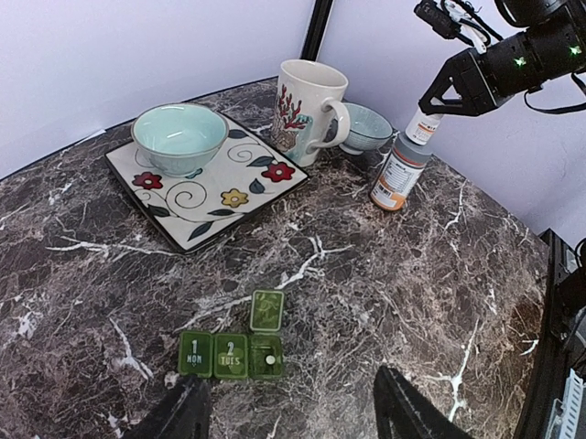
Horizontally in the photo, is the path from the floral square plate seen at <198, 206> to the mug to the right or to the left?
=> Right
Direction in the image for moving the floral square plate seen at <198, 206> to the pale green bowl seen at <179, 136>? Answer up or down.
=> Up
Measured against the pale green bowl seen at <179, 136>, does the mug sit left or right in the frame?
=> Right
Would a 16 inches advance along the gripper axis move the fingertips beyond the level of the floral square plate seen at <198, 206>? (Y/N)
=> Y
